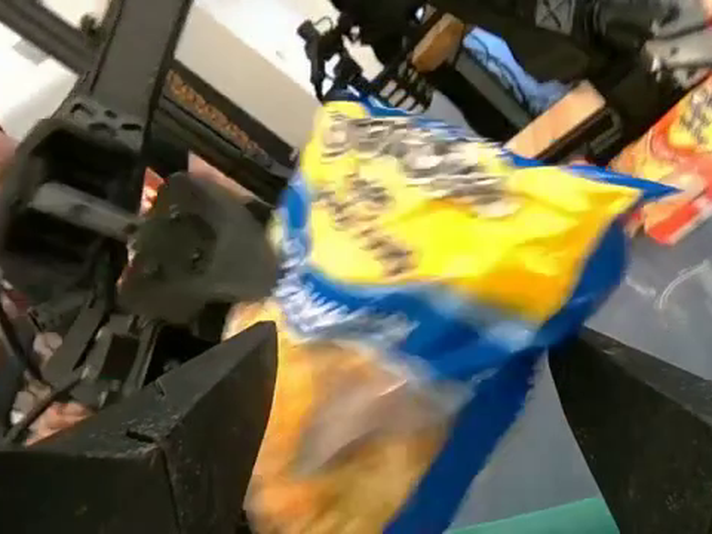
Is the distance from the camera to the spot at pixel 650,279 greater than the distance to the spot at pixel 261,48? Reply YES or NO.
NO.
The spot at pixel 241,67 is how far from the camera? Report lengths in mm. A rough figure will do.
Approx. 3114mm.
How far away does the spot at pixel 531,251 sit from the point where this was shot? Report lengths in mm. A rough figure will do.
Approx. 87mm.
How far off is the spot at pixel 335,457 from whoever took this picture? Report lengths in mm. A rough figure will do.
Approx. 106mm.
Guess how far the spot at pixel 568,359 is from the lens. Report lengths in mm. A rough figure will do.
Approx. 97mm.
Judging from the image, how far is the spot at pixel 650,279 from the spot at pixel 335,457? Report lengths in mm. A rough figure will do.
Approx. 362mm.
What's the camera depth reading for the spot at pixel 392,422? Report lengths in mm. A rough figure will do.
Approx. 101mm.
